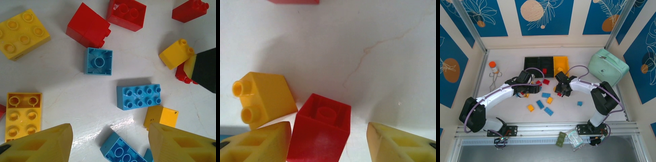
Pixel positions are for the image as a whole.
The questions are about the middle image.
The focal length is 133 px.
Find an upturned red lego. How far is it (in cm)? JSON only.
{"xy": [321, 126], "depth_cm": 7.5}
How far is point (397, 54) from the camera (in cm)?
8.4
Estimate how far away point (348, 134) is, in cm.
7.4
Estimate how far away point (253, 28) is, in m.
0.097
